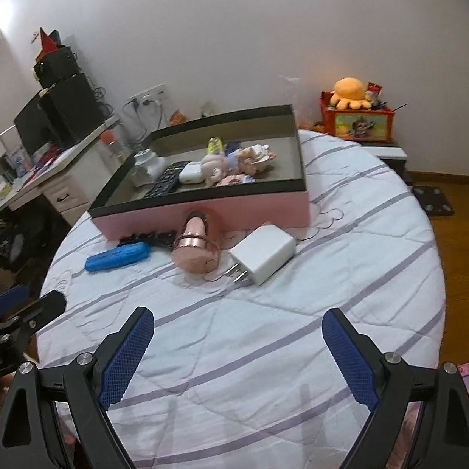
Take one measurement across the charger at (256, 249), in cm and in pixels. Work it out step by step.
Physical size: about 4.2 cm
Edge pixels: (245, 237), (275, 271)
Size in pixels = sqrt((275 - 245)^2 + (271 - 237)^2) = 45 px
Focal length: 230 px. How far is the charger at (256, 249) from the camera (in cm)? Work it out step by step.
Depth = focal length * physical size / size in pixels = 230 * 4.2 / 45 = 21.5 cm
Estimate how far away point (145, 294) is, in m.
0.23
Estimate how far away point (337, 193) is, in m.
0.25
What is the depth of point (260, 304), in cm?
19.3
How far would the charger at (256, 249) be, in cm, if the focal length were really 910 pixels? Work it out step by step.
Depth = focal length * physical size / size in pixels = 910 * 4.2 / 45 = 84.9 cm
